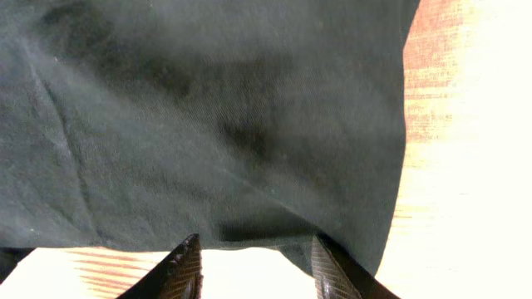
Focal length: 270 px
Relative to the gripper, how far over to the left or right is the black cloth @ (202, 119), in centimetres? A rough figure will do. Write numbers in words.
left three centimetres
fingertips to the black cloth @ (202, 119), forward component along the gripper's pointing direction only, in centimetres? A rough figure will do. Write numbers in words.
seven centimetres
